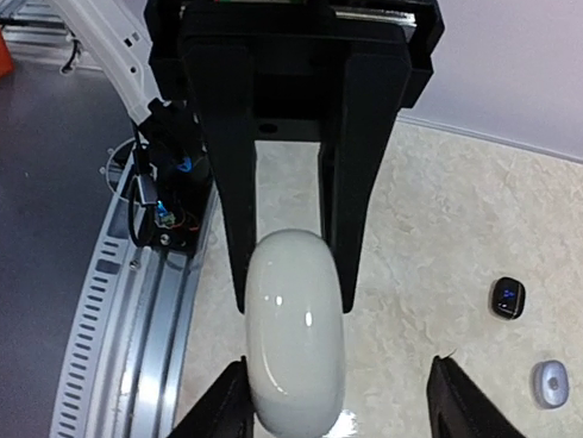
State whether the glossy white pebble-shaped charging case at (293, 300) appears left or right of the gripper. Left.
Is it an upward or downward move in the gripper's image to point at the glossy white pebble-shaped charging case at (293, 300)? That's a move up.
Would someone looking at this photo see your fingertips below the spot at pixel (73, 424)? No.
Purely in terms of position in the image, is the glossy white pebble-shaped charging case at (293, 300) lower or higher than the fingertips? The glossy white pebble-shaped charging case at (293, 300) is higher in the image.
